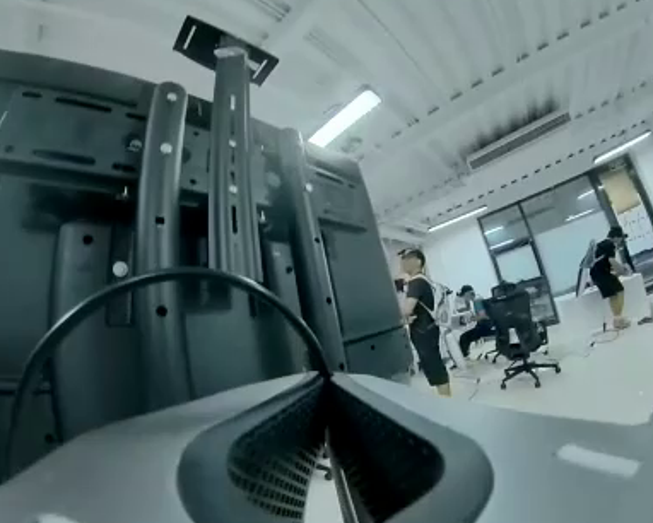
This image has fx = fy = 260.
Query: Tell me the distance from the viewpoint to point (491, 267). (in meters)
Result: About 4.66 m
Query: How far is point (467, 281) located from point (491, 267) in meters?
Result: About 0.56 m
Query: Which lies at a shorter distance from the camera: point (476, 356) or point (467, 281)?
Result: Point (476, 356)
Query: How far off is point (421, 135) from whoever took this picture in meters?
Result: About 2.37 m
